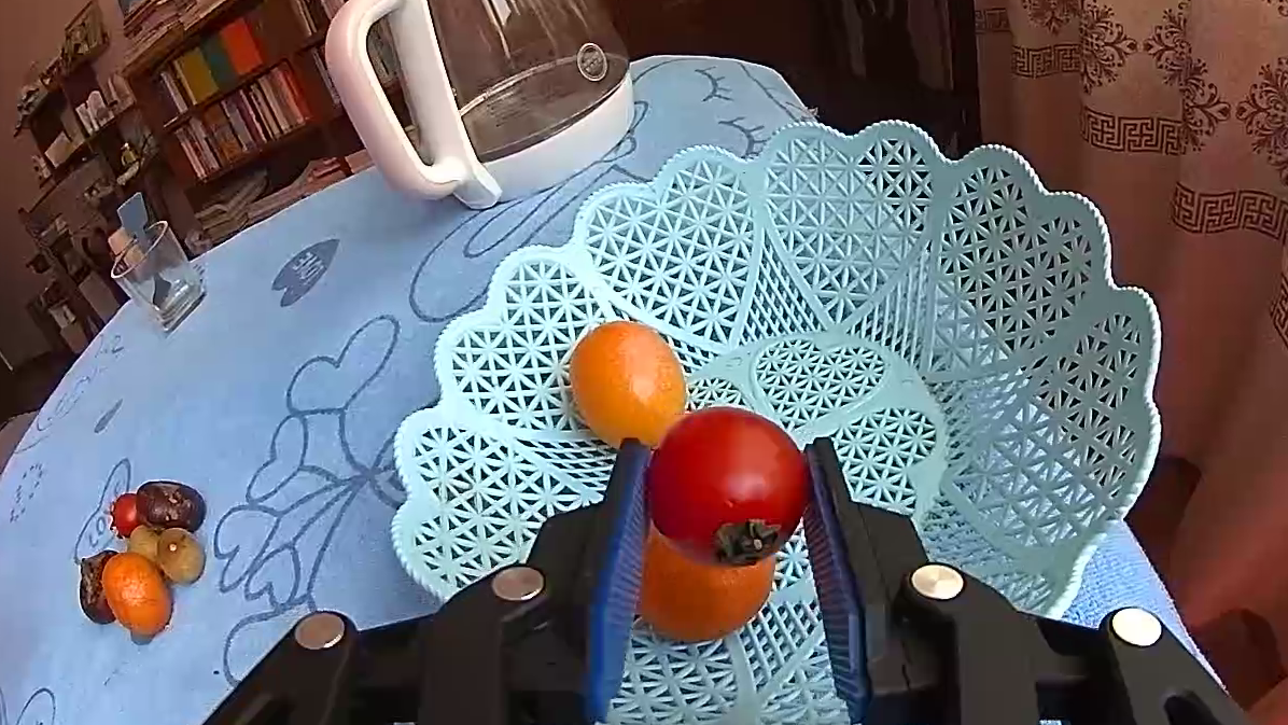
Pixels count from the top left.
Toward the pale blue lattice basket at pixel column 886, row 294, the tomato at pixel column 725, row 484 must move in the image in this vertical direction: up.
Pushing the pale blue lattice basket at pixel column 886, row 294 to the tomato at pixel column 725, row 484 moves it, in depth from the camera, closer
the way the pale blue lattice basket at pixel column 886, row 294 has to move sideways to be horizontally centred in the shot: left.
